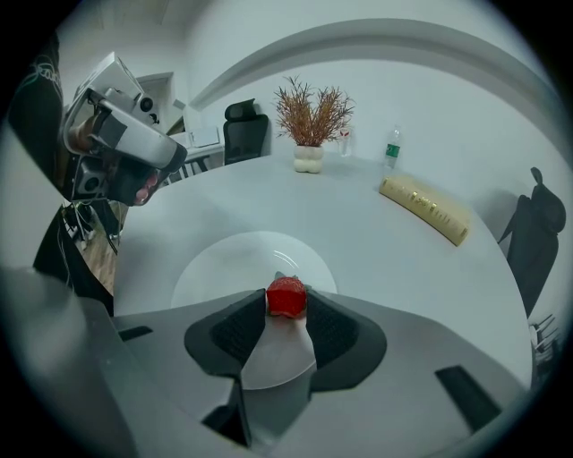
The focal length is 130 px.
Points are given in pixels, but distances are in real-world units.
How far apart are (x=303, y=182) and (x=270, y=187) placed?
0.292 ft

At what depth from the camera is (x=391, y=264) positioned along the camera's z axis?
138 mm

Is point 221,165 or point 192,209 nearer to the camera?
point 192,209

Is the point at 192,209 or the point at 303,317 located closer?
the point at 303,317

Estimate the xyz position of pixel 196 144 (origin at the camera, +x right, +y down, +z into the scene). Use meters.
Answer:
(-1.127, -1.045, 1.368)

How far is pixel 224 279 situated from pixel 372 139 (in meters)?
0.871

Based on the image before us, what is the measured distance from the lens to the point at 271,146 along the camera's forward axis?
3.473ft

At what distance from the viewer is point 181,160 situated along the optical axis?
0.294 ft

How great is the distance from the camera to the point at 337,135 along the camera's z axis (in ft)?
2.081

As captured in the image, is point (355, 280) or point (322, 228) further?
point (322, 228)

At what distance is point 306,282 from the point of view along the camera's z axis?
12.0cm

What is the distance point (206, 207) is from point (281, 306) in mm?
238

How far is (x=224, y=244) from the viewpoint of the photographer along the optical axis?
0.157 metres

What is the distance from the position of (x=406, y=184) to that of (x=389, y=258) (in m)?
0.234

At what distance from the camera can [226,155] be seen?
1.166 metres

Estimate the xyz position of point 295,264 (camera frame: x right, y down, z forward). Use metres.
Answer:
(0.010, 0.038, 0.136)

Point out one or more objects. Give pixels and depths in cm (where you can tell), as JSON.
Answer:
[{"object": "small bottle", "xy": [392, 148], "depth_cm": 49.4}, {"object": "white vase", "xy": [308, 160], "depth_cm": 38.2}, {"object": "white plate", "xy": [224, 264], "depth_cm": 13.6}, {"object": "red strawberry", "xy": [287, 296], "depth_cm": 9.8}, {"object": "long beige block", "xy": [424, 207]}]

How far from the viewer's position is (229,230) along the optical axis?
192mm
